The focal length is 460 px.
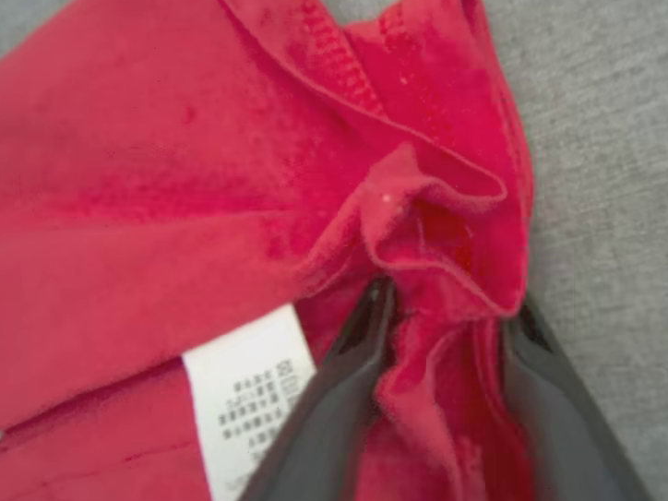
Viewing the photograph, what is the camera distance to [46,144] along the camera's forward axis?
0.129 m

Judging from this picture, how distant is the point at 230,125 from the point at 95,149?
3.7 cm

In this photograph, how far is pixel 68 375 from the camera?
124 mm

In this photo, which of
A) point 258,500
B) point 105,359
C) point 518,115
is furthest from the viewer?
point 105,359

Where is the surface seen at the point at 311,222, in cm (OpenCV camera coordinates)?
(-0.5, -0.6, 10.7)

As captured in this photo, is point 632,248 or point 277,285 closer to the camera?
point 632,248

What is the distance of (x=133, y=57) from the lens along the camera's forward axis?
116 millimetres

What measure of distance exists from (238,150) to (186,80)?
20mm

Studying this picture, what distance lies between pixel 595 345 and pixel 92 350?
11.4 centimetres

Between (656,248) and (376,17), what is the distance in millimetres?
75

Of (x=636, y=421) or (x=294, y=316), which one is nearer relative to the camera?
(x=636, y=421)

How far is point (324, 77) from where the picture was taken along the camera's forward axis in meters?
0.102

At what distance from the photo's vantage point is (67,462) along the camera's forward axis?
5.25 inches

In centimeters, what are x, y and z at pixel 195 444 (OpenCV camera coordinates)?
(-3.3, 4.7, 11.8)

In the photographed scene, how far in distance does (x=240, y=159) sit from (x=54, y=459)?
0.096 m

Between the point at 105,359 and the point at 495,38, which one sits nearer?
the point at 495,38

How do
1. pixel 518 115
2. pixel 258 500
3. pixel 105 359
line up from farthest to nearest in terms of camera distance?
pixel 105 359
pixel 518 115
pixel 258 500

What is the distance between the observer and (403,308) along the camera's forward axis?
0.319ft

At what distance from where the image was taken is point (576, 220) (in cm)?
8.2

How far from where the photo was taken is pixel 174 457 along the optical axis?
0.394ft

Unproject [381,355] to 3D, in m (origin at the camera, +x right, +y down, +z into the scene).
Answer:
(0.009, 0.020, 0.086)

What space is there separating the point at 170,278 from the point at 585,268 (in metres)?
0.092

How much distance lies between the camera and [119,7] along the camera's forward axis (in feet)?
0.379
